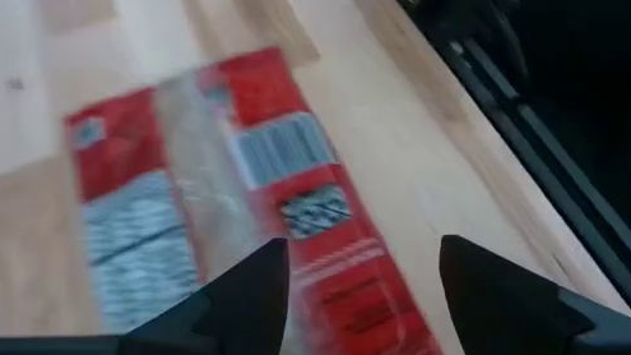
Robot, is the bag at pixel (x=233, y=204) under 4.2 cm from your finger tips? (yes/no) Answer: no
